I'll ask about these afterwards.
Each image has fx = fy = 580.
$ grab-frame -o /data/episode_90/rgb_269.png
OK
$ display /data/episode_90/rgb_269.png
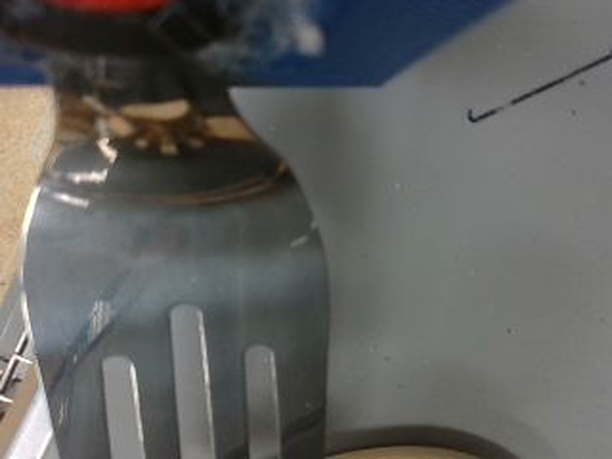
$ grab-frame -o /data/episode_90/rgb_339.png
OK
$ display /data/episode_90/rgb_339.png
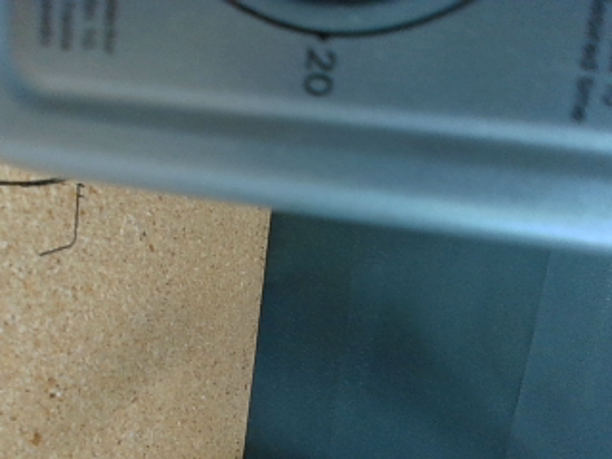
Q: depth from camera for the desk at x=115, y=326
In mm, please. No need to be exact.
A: 248 mm from the camera.
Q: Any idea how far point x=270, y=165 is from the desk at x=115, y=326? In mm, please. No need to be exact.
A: ~212 mm
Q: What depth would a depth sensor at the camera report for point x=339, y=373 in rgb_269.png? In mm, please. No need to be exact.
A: Roughly 164 mm.
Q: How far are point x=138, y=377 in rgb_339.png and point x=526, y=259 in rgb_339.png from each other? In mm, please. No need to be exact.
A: It's about 255 mm.
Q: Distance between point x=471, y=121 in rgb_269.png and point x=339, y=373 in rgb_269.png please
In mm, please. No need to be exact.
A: Straight line: 78 mm.
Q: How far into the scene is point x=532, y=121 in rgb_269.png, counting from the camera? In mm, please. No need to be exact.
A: The depth is 158 mm.
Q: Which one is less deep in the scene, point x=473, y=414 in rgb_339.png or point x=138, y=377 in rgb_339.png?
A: Looks like point x=138, y=377 in rgb_339.png.
